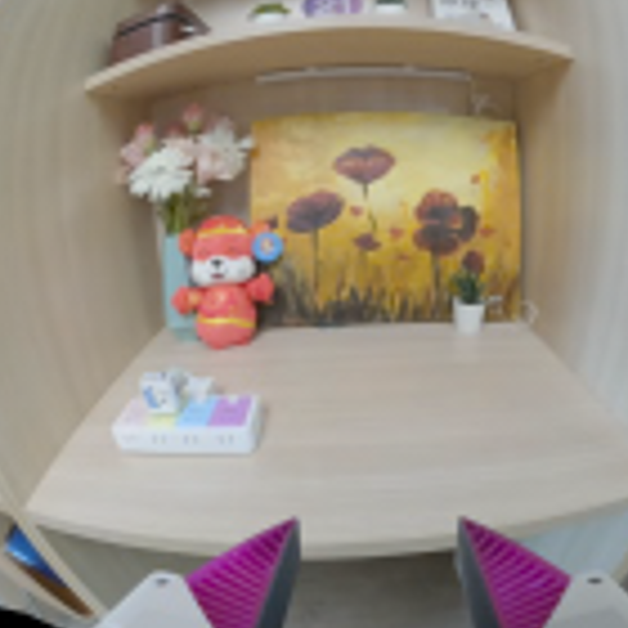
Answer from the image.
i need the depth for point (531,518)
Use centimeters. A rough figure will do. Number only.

31

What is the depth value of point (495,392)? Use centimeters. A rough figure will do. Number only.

54

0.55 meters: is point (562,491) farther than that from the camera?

no

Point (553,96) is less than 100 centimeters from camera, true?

yes

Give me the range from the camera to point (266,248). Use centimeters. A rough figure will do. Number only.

70

